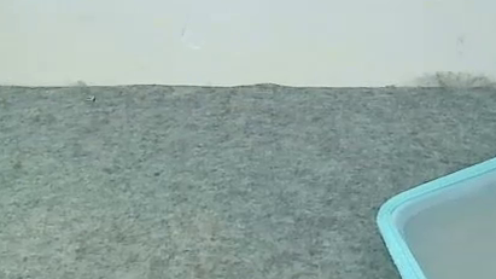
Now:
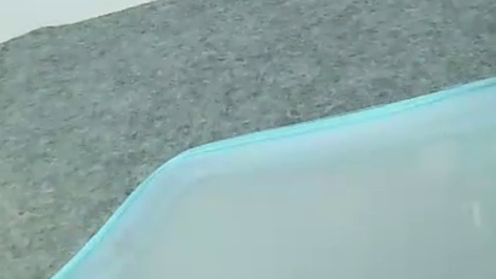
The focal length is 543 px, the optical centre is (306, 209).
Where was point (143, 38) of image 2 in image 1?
[355, 116]
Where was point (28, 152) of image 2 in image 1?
[231, 187]
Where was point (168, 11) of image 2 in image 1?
[384, 100]
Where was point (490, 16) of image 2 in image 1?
out of view
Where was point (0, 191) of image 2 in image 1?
[199, 213]
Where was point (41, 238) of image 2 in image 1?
[224, 267]
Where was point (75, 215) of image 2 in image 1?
[259, 257]
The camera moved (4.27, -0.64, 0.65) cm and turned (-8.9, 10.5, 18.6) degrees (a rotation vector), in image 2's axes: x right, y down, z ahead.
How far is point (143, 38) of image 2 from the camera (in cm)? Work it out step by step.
Same point in image 1: (355, 116)
Lens distortion: small
With the camera's turn undone = (355, 116) rotated by (8.9, -10.5, -18.6) degrees = (209, 32)
Parallax in x = 209 - 143 = 66 px
Pixels from centre = 209 - 306 = -97 px
Depth = (focal length * move right - pixels from centre * move ahead) / parallax = (543 * 4.27 - (-97) * 0.65) / 66 = (2318.61 - (-63.05)) / 66 = 2381.66 / 66 = 36.1 cm
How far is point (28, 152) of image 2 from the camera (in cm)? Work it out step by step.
Same point in image 1: (231, 187)
Lens distortion: small
With the camera's turn undone = (231, 187) rotated by (8.9, -10.5, -18.6) degrees = (108, 143)
Parallax in x = 108 - 28 = 80 px
Pixels from centre = 108 - 306 = -198 px
Depth = (focal length * move right - pixels from centre * move ahead) / parallax = (543 * 4.27 - (-198) * 0.65) / 80 = (2318.61 - (-128.7)) / 80 = 2447.31 / 80 = 30.6 cm
